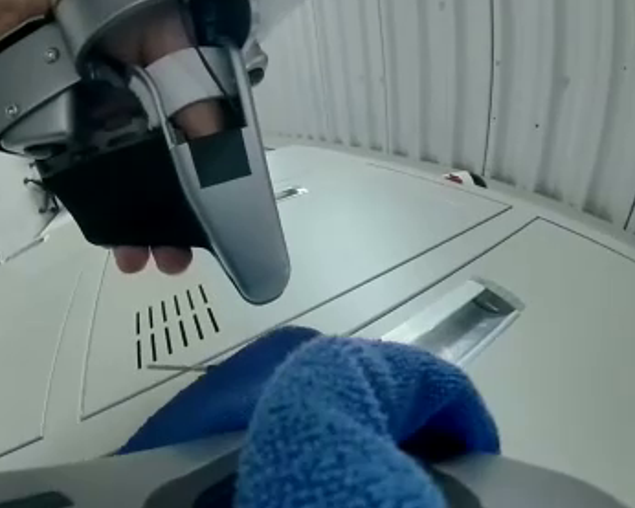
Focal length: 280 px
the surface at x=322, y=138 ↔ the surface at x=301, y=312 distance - 2709 millimetres.
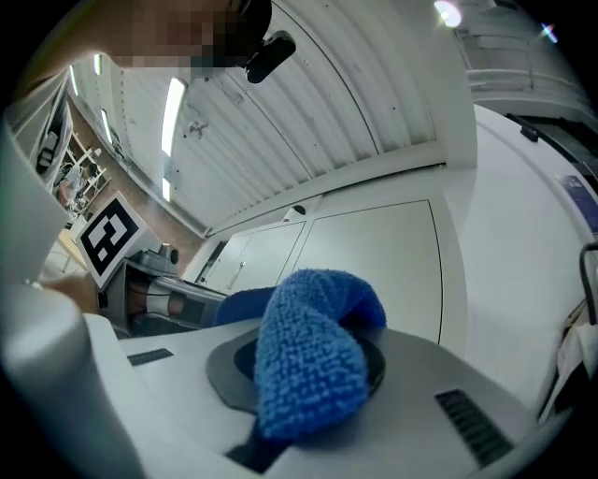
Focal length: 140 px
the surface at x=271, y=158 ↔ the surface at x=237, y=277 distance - 1523 millimetres.
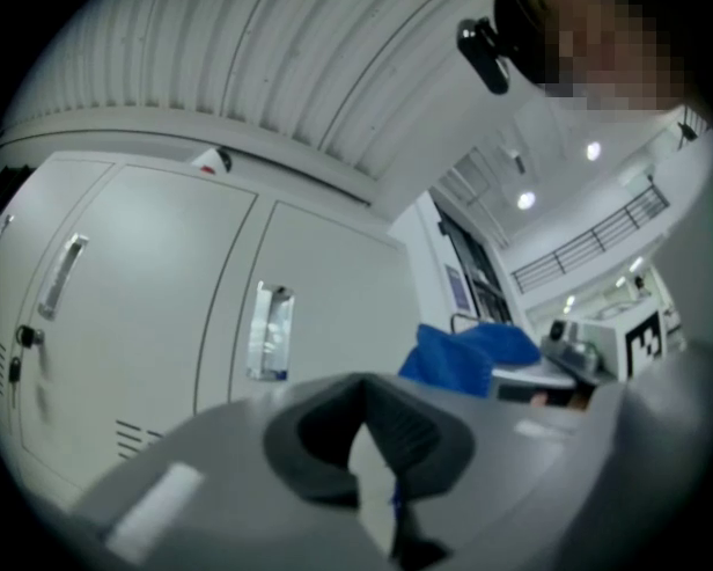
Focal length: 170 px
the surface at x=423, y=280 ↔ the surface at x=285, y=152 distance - 1290 millimetres.
